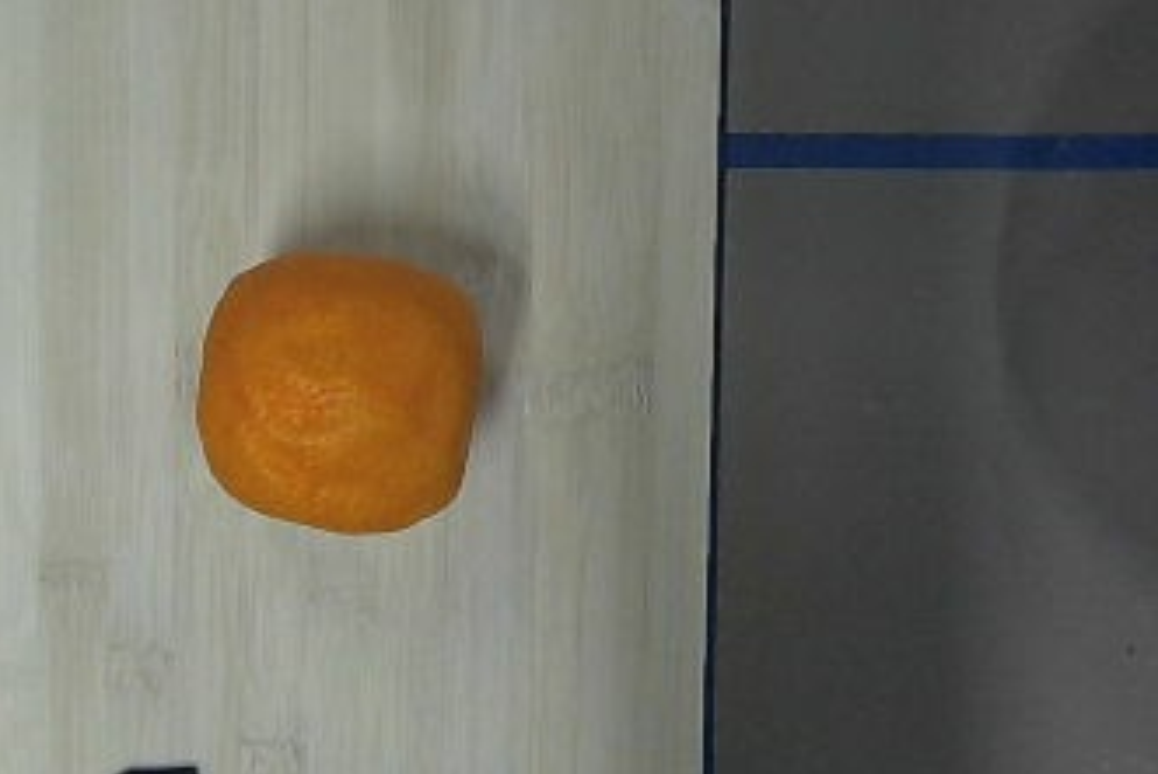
> What's the minimum gripper opening that fits around the orange in cm?
Around 6.8cm, I'd say.
